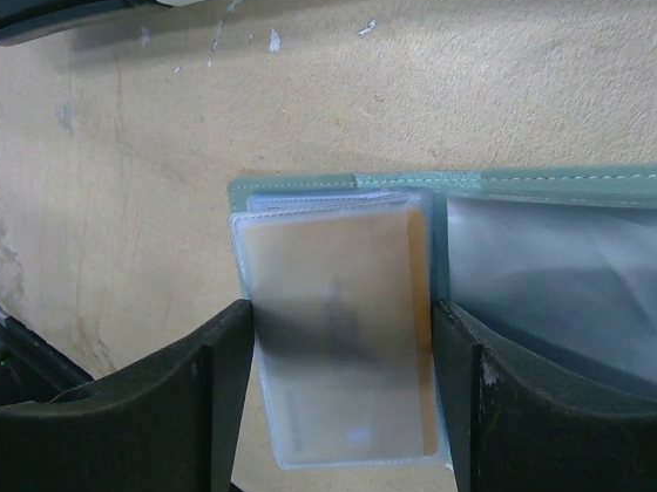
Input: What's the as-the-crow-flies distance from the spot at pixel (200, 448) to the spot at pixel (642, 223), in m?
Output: About 0.113 metres apart.
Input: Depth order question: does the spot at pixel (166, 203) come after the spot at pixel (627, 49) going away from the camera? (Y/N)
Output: Y
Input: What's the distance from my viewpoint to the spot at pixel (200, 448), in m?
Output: About 0.093 metres from the camera.
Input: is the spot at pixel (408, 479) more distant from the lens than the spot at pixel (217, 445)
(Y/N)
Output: Y
